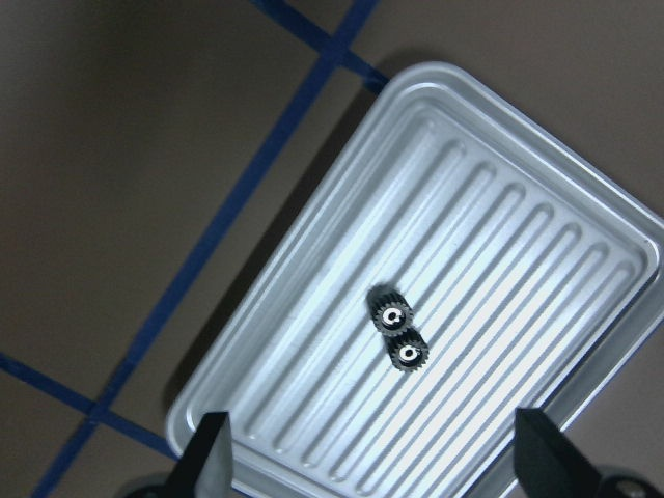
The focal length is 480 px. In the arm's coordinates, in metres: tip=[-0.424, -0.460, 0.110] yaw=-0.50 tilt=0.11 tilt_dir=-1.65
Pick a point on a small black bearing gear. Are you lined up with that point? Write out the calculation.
Small black bearing gear: pixel (407, 350)
Where the gripper would land: (346, 312)
Offset right in the picture: about 0.033 m
Offset up in the picture: about -0.022 m
Picture right, in the arm's axes = (cos(yaw), sin(yaw)) = (cos(-0.50), sin(-0.50)) = (0.878, -0.479)
Picture up, in the arm's axes = (-sin(yaw), cos(yaw)) = (0.479, 0.878)
Move = offset right * picture right + offset up * picture up = 0.033 * (0.878, -0.479) + (-0.022) * (0.479, 0.878) = (0.018, -0.035) m
New position = tip + move = (-0.424, -0.460) + (0.018, -0.035) = (-0.406, -0.495) m
Length of the move = sqrt(0.018^2 + (-0.035)^2) = 0.039 m
Lined up (within 0.02 m)? 0.039 >= 0.02, so no
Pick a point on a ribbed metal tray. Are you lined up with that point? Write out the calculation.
Ribbed metal tray: pixel (524, 261)
Where the gripper would land: (346, 312)
Offset right in the picture: about 0.098 m
Offset up in the picture: about 0.026 m
Picture right, in the arm's axes = (cos(yaw), sin(yaw)) = (cos(-0.50), sin(-0.50)) = (0.878, -0.479)
Picture up, in the arm's axes = (-sin(yaw), cos(yaw)) = (0.479, 0.878)
Move = offset right * picture right + offset up * picture up = 0.098 * (0.878, -0.479) + 0.026 * (0.479, 0.878) = (0.098, -0.024) m
New position = tip + move = (-0.424, -0.460) + (0.098, -0.024) = (-0.326, -0.484) m
Length of the move = sqrt(0.098^2 + (-0.024)^2) = 0.101 m
Lined up (within 0.02 m)? 0.101 >= 0.02, so no
